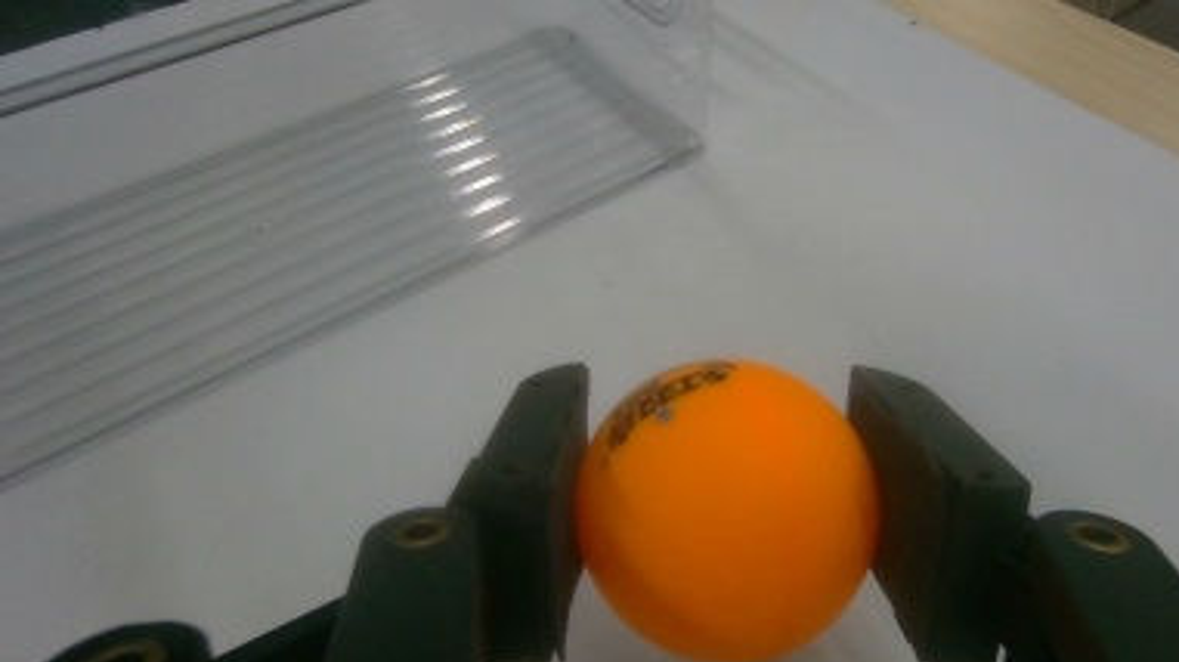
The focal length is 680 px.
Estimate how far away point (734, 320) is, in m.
0.174
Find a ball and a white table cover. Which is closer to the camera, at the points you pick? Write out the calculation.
Ball: at (722, 511), depth ≈ 6.9 cm
White table cover: at (1081, 310), depth ≈ 17.4 cm
Comparison: 6.9 < 17.4
Answer: ball
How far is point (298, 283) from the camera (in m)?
0.181
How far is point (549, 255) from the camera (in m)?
0.187
